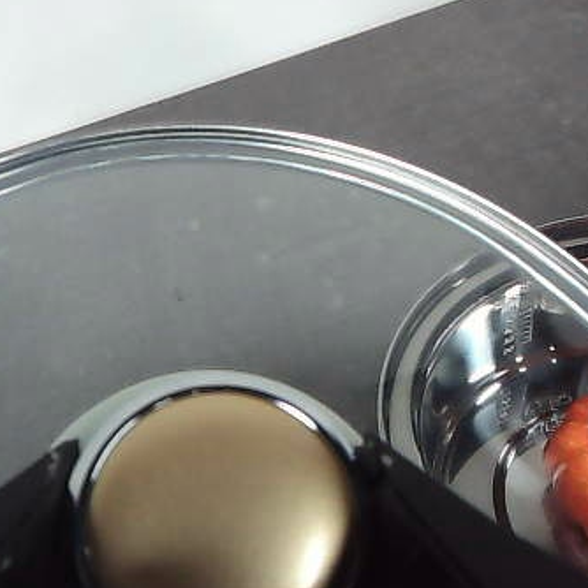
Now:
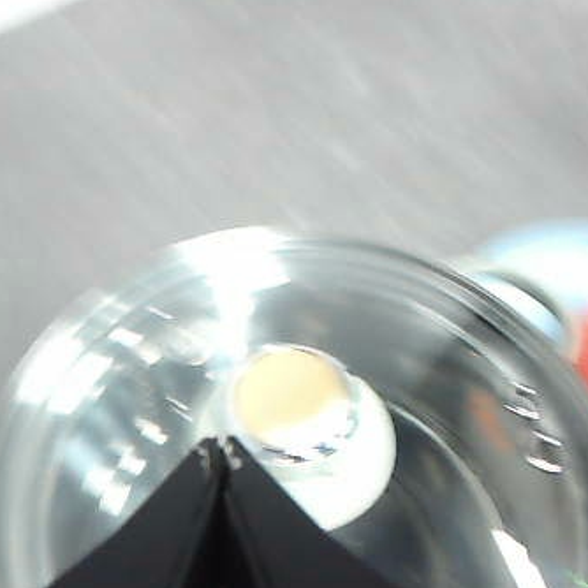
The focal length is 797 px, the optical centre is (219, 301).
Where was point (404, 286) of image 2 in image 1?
out of view
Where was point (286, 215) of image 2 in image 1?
out of view
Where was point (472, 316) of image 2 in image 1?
out of view
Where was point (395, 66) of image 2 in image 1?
out of view
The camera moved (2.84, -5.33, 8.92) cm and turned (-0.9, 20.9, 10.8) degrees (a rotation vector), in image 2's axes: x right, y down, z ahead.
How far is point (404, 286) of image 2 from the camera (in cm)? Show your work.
Same point in image 1: out of view, so can't triangulate
Depth ≈ 36.0 cm
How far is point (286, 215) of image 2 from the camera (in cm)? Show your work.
Same point in image 1: out of view, so can't triangulate
Depth ≈ 57.0 cm
